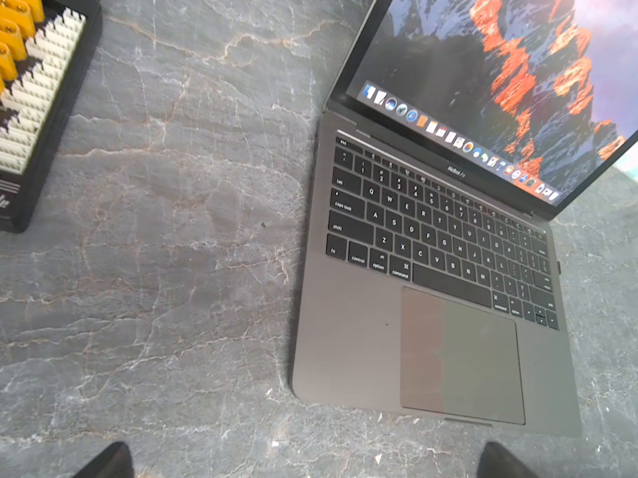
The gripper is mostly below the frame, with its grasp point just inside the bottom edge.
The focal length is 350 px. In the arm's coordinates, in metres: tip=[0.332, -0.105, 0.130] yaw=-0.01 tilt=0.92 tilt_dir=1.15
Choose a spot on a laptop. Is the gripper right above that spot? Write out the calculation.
Laptop: at (514, 69)
Where the gripper would land: (203, 432)
Offset right in the picture: about 0.204 m
Offset up in the picture: about 0.254 m
Picture right, in the arm's axes = (cos(yaw), sin(yaw)) = (cos(-0.01), sin(-0.01)) = (1.000, -0.010)
Picture up, in the arm's axes = (-sin(yaw), cos(yaw)) = (0.010, 1.000)
Move = offset right * picture right + offset up * picture up = 0.204 * (1.000, -0.010) + 0.254 * (0.010, 1.000) = (0.207, 0.252) m
New position = tip + move = (0.332, -0.105) + (0.207, 0.252) = (0.539, 0.147) m
Length of the move = sqrt(0.207^2 + 0.252^2) = 0.326 m
Lined up (within 0.02 m)? 0.326 >= 0.02, so no
